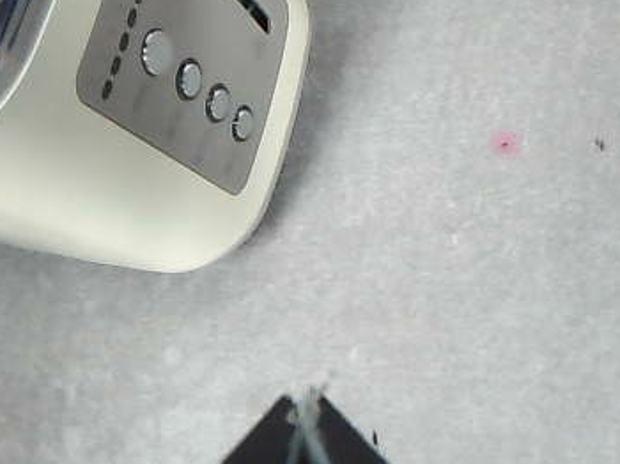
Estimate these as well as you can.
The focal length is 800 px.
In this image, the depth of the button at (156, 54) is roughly 25 cm.
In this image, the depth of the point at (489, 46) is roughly 35 cm.
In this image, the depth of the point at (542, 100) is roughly 33 cm.
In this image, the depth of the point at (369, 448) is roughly 11 cm.
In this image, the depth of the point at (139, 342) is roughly 38 cm.
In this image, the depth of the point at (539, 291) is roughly 32 cm.
